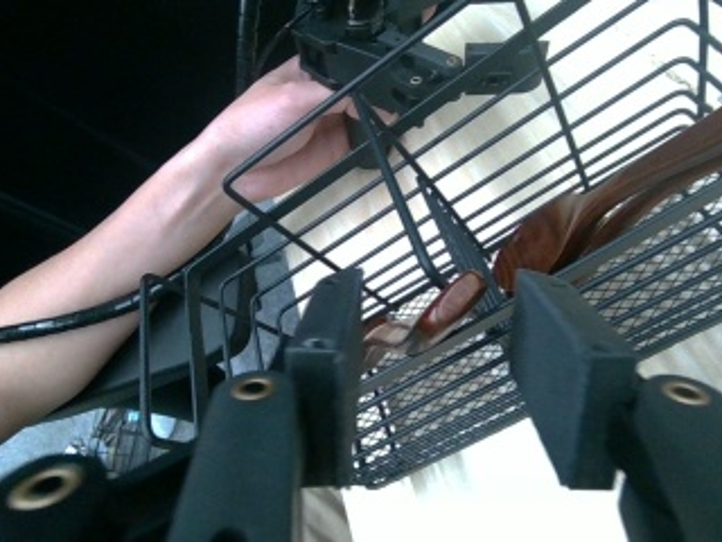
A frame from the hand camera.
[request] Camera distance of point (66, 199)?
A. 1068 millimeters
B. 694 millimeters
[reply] A
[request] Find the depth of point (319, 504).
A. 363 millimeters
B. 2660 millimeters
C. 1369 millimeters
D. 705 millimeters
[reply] A
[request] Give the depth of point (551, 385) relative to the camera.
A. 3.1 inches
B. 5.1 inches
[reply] A
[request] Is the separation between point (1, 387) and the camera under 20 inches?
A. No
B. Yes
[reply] B
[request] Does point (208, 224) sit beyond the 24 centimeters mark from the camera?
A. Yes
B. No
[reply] A
